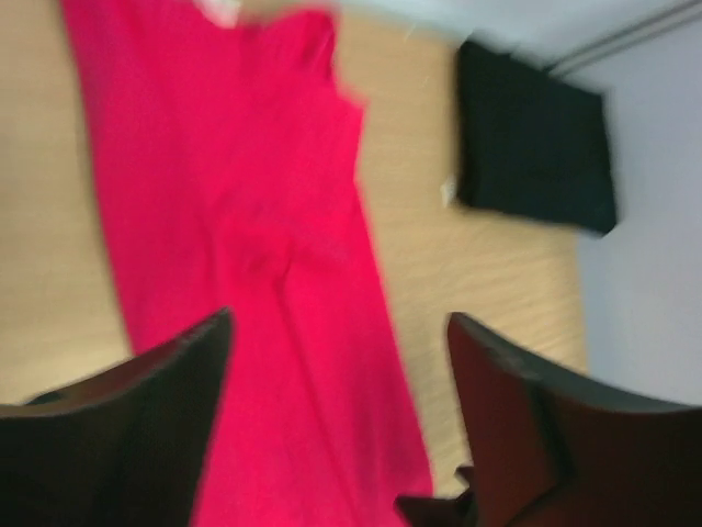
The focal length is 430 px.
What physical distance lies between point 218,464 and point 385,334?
0.654 feet

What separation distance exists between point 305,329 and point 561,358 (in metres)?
0.462

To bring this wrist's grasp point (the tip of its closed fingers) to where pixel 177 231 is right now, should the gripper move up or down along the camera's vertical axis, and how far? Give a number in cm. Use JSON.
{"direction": "up", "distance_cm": 4.5}

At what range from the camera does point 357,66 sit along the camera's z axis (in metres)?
0.449

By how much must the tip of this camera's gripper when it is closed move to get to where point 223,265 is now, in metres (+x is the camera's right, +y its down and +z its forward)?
(-0.101, -0.019, 0.198)

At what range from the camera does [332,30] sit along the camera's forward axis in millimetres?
412

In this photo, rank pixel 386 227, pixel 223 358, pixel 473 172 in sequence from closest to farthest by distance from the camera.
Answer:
pixel 223 358, pixel 386 227, pixel 473 172

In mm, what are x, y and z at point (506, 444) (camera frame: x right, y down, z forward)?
(34, 39, 94)

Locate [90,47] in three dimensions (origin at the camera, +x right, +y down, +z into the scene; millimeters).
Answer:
(-181, -151, 295)

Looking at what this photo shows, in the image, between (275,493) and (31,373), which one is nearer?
(31,373)

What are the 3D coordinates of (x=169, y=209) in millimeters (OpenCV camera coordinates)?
(-138, -43, 325)

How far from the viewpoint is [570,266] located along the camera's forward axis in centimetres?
69.7

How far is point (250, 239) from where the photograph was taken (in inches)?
14.30

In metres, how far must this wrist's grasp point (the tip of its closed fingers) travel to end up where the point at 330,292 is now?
0.260

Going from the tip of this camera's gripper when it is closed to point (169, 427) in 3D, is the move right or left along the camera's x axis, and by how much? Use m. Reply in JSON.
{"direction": "left", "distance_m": 0.036}

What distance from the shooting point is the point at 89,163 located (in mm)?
299

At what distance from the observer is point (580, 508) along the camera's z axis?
0.069m

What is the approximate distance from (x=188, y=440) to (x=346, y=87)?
405 mm

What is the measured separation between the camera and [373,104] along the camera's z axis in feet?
1.509

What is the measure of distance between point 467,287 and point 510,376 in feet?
1.507

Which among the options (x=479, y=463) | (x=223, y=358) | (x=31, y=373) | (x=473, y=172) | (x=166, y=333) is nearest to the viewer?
(x=479, y=463)

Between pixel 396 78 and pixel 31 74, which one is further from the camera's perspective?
pixel 396 78

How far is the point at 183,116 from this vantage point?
0.334 m

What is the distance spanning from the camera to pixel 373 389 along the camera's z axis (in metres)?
0.433

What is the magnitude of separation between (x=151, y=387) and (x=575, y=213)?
60.5 centimetres

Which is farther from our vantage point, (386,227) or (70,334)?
(386,227)

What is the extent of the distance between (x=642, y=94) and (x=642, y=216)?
0.178 metres
